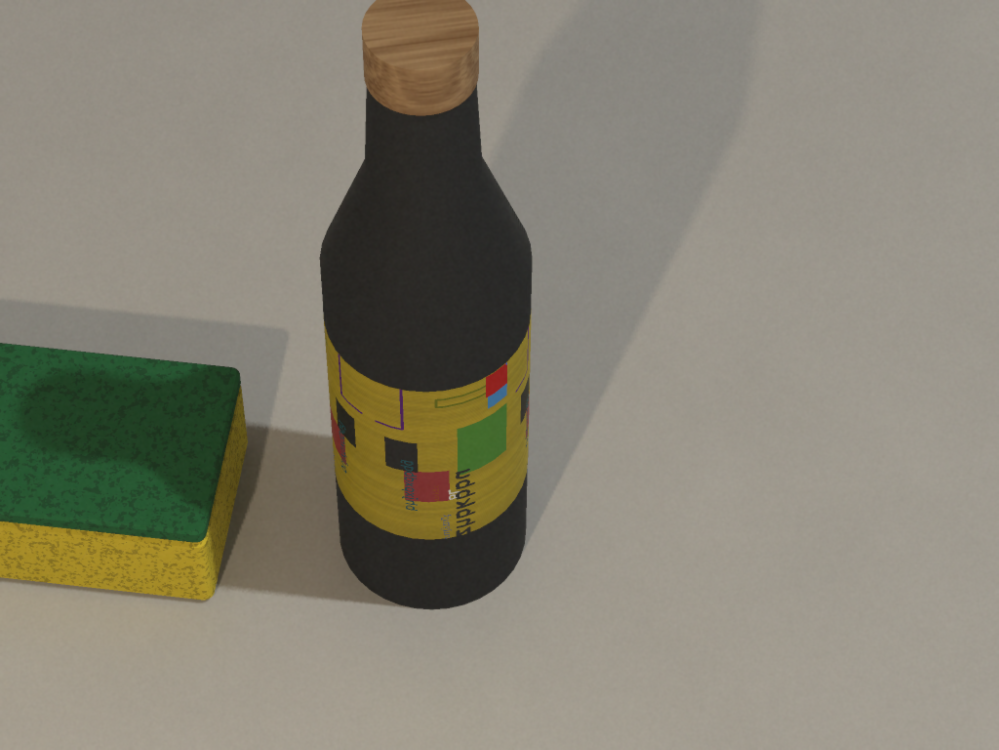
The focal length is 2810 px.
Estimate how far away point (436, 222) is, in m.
0.754
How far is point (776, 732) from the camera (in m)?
0.859
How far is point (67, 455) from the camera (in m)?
0.871
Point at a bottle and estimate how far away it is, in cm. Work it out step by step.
Location: (427, 325)
Endpoints: (323, 304), (530, 304)
Span in pixels = 530 - 323 = 207 px
Physical span ≈ 5.8 cm
Depth = focal length · physical span / span in pixels = 2810 · 5.8 / 207 = 78.7 cm
